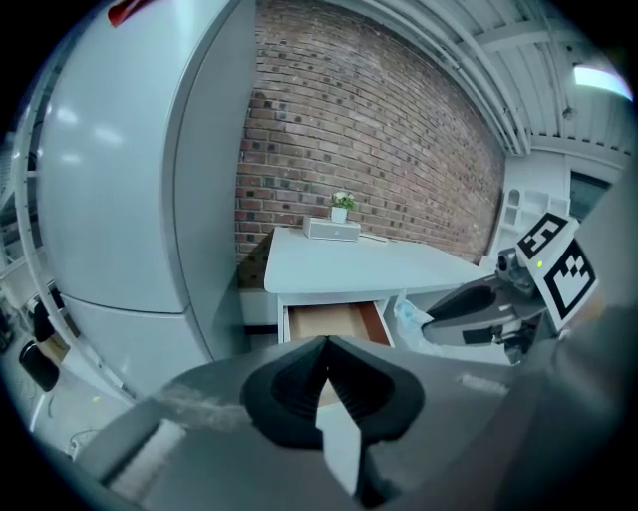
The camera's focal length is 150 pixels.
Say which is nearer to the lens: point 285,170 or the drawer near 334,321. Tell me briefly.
the drawer near 334,321

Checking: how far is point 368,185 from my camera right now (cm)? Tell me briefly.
82.7 centimetres or so.

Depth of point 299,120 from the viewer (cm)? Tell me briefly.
59.5 centimetres or so.

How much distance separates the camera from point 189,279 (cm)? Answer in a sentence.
It's 24.6 centimetres away.

